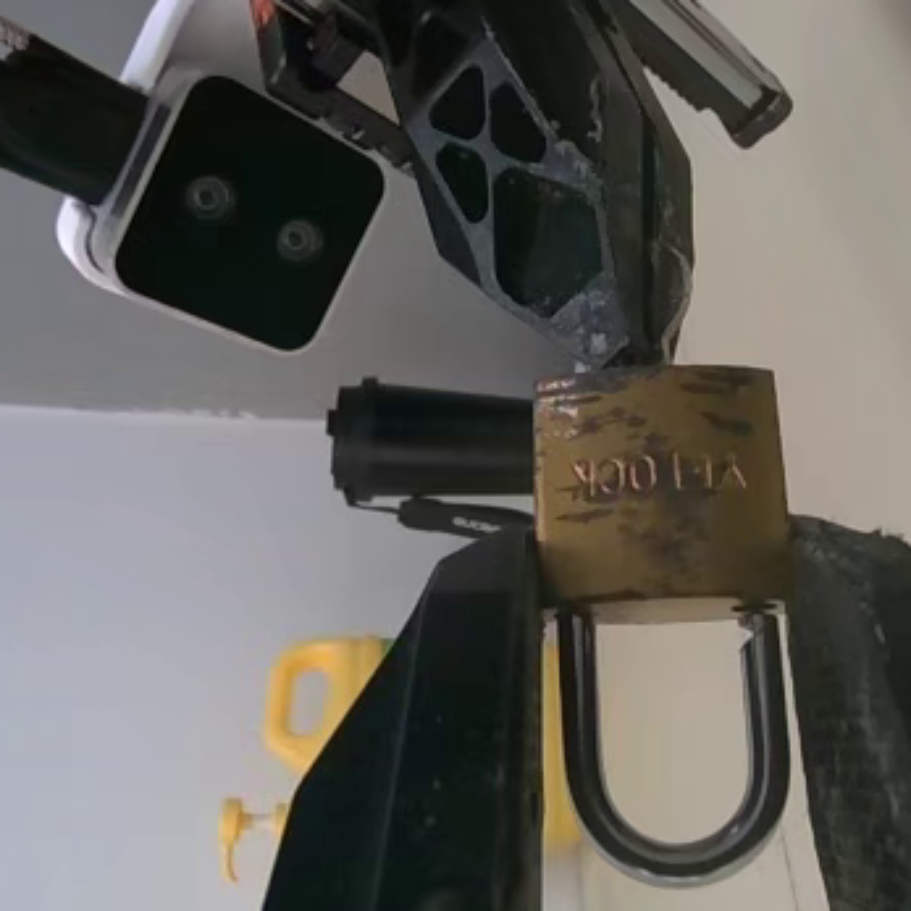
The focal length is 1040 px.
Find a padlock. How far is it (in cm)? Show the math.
Position in the image: (660, 463)
Opposite edges: (654, 369), (681, 883)
Span in the image = √((681 − 654)² + (883 − 369)²) = 515 px
Real span ≈ 5.1 cm
Distance = focal length × real span / span in the image = 1040 × 5.1 / 515 = 10.3 cm
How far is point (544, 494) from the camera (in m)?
0.099
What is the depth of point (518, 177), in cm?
11.6
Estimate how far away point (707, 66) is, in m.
0.156
